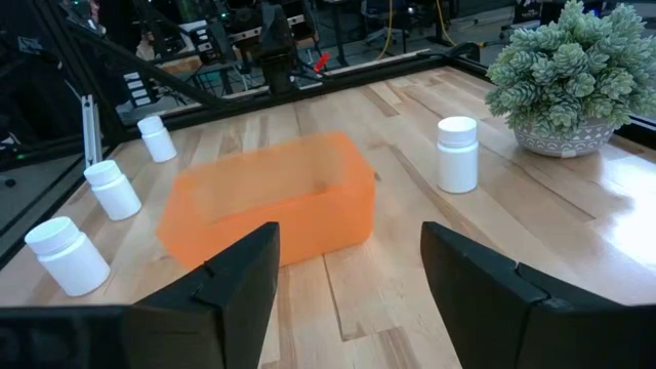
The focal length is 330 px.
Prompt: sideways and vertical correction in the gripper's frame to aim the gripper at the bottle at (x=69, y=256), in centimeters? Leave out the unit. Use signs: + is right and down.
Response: (-24.6, 11.4)

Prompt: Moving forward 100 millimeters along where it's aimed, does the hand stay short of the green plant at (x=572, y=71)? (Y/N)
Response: Y

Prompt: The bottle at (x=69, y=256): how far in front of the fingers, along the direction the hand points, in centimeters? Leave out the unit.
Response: 16.4

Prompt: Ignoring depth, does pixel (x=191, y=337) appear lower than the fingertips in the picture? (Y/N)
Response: Y

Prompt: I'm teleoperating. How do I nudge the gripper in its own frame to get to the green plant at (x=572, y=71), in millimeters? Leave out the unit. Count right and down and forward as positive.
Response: (209, -46, 214)

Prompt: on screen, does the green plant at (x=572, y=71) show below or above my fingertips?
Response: above

